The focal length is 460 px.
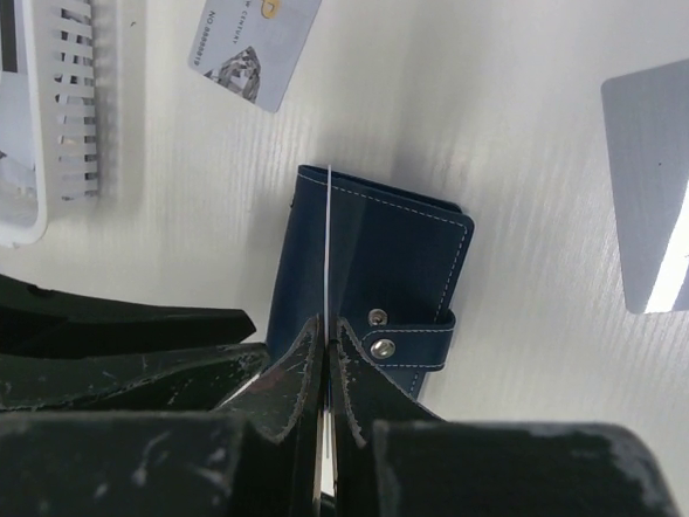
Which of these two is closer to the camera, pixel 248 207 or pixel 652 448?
pixel 652 448

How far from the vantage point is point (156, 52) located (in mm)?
224

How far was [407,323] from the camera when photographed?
188mm

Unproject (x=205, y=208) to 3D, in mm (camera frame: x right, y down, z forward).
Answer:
(-71, -25, 232)

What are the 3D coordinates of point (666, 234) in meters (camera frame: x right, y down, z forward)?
(0.114, -0.008, 0.162)

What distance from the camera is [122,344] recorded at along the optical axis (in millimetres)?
165

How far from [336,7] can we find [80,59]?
0.451 ft

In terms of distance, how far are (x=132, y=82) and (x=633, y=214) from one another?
0.770 ft

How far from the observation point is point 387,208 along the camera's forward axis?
0.595ft

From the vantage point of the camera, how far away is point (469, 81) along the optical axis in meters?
0.175

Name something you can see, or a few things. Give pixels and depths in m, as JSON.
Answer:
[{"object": "printed card", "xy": [259, 28], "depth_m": 0.202}, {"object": "card holder", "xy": [399, 262], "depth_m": 0.184}, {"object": "plain grey card", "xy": [668, 192], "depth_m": 0.159}, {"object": "long white plastic tray", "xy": [77, 87], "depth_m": 0.229}]

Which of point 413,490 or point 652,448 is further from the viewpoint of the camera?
point 652,448

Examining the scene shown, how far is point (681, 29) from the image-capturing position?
14.9 centimetres

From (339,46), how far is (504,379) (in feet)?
0.512

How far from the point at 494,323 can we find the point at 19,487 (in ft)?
0.596

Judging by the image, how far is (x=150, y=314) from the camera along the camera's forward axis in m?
0.172

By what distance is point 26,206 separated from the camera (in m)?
0.259

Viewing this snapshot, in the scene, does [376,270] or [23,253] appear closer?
[376,270]
